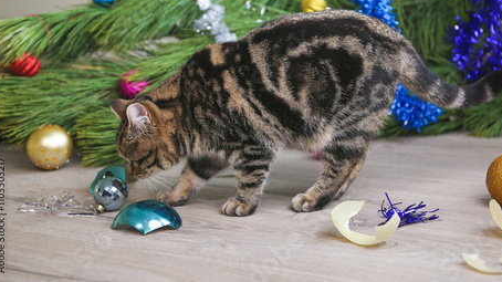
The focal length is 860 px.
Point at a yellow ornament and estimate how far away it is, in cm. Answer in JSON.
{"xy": [49, 147], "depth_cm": 116.7}
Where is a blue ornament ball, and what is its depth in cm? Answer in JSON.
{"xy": [110, 194], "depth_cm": 102.1}
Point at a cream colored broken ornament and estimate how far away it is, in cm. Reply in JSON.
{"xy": [358, 237], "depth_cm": 92.7}
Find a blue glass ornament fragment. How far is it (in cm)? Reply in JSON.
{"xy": [147, 216], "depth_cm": 96.4}
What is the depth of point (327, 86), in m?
1.02
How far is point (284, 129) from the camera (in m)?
1.03
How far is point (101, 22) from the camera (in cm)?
126.0
